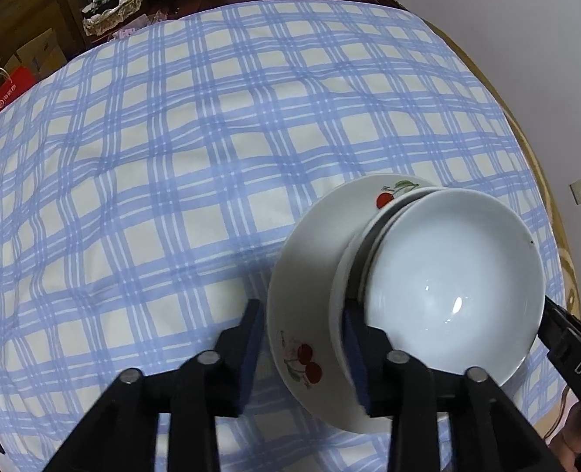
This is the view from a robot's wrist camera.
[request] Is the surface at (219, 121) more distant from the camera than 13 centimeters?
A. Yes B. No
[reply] A
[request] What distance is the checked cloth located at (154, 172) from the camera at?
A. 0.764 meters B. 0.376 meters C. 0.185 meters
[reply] C
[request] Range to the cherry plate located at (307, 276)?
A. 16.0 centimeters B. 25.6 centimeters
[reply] A
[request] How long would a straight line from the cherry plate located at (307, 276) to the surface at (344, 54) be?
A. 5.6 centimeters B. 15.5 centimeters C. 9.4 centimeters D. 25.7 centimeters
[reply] D
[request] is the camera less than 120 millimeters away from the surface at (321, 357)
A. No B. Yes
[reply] A
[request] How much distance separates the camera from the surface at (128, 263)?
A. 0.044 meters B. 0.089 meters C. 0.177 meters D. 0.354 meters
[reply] C
